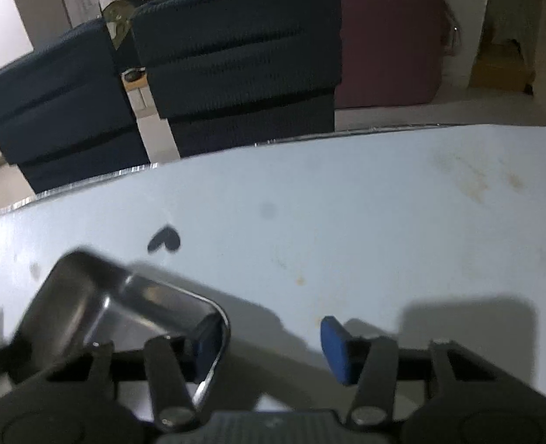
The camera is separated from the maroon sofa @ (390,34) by 133 cm.
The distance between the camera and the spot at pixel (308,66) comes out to 56 cm.
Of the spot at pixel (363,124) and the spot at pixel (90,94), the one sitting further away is the spot at pixel (363,124).
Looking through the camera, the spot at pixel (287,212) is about 25 cm away.
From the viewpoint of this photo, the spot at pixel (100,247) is 24 cm away.
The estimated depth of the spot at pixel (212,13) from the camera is 46 cm.
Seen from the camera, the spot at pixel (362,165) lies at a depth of 27 cm.
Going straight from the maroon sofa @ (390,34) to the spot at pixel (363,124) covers 50 cm.
